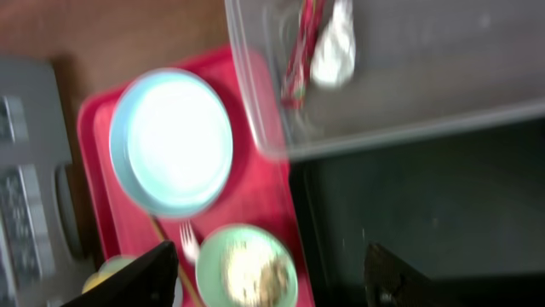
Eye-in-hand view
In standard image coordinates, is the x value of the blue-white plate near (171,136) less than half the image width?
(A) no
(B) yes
B
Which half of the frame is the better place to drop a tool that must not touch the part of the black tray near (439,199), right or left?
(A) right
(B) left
B
